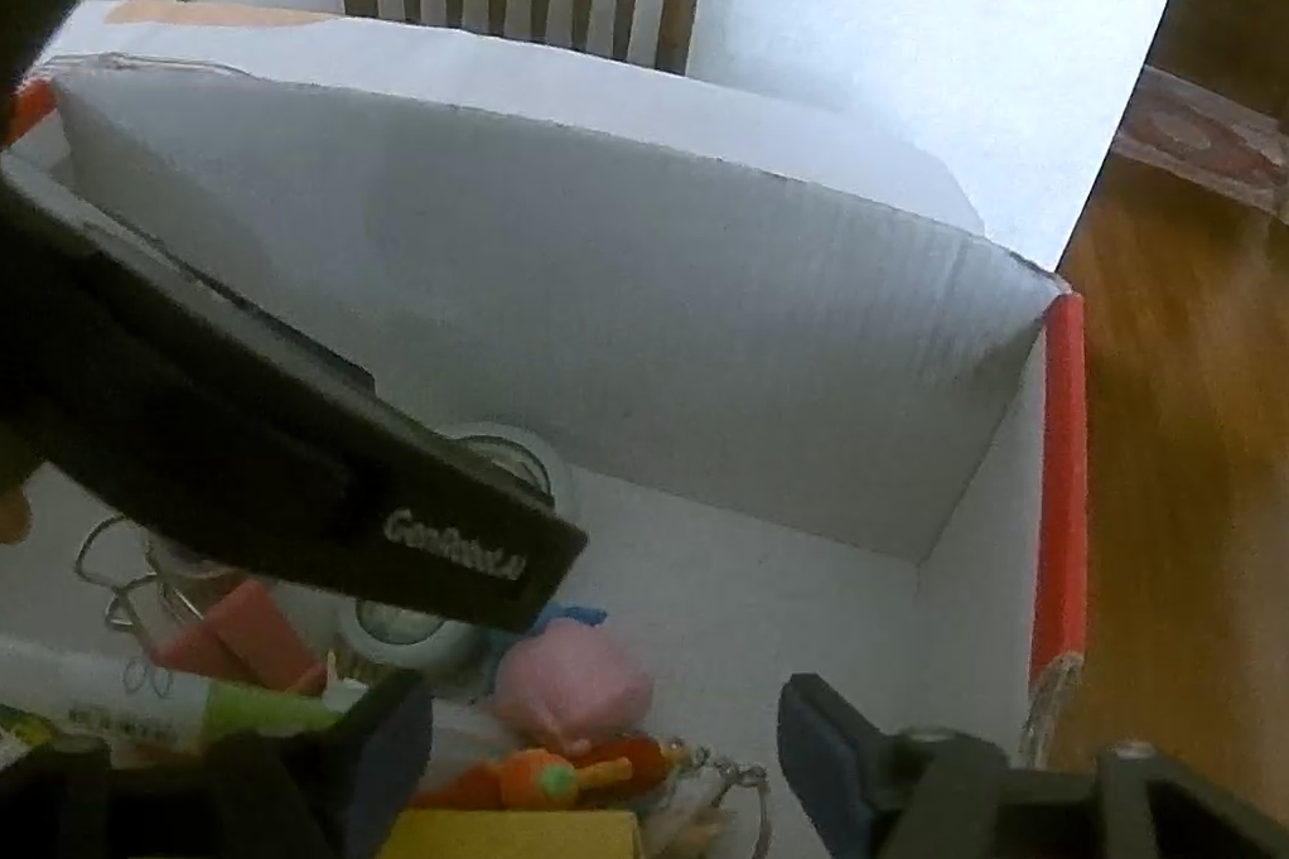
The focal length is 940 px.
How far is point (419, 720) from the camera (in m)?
0.120
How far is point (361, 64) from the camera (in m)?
0.426
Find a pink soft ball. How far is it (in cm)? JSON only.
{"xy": [568, 690], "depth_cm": 20.2}
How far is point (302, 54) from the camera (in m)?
0.433
